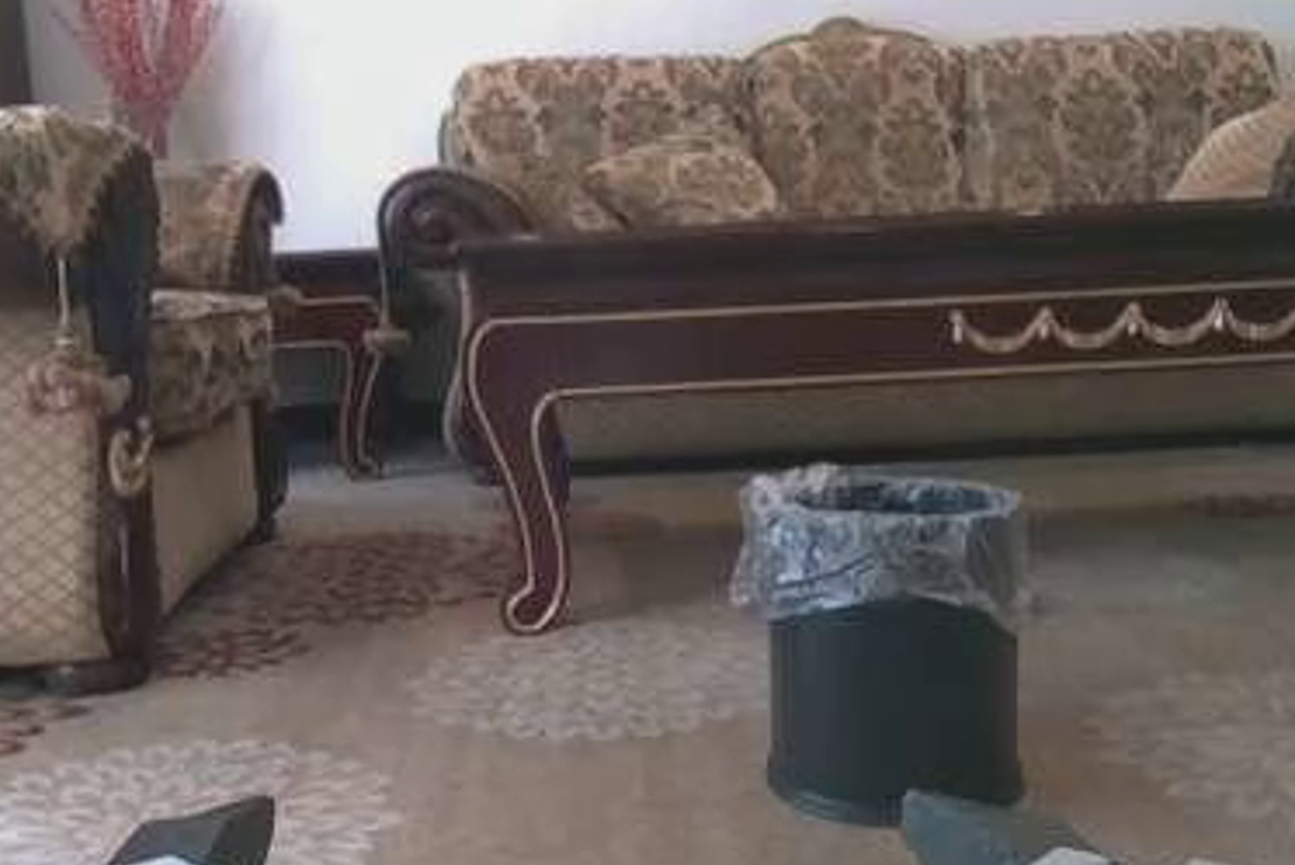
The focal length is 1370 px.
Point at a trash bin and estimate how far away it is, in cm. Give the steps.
Pixel: (883, 578)
Edge pixels: (771, 644), (1014, 648)
Span in pixels = √((1014 − 771)² + (648 − 644)²) = 243 px
Physical span ≈ 19.8 cm
Distance from the camera = focal length × physical span ÷ span in pixels = 1370 × 19.8 ÷ 243 = 111.6 cm
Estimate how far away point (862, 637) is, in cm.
110.6
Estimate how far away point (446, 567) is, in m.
2.18
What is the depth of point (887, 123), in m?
3.37
